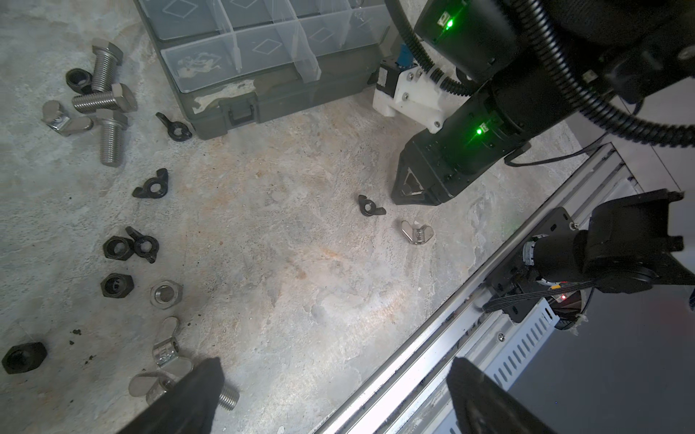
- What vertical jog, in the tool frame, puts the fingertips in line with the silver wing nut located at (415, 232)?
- Down by 6.3 cm.
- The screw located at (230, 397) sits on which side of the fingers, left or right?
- Left.
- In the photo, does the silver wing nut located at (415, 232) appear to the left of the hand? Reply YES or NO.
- NO.
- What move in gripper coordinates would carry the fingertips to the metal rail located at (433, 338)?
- Right by 12.6 cm; down by 16.6 cm; forward by 15.4 cm.
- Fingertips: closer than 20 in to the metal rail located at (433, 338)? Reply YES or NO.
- YES.
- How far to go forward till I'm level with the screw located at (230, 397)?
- 8.7 cm.
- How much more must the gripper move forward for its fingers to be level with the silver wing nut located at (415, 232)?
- 22.8 cm.
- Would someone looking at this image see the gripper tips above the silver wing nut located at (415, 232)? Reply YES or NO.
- NO.
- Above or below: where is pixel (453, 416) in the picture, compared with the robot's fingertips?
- Below.
